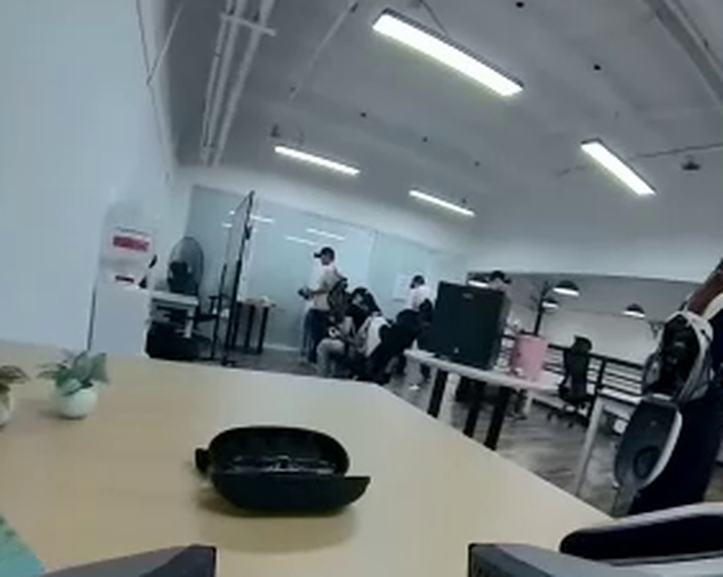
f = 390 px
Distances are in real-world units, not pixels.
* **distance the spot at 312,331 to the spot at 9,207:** 4.30 m
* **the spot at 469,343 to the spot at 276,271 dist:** 3.55 m
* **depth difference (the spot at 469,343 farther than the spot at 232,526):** 2.01 m
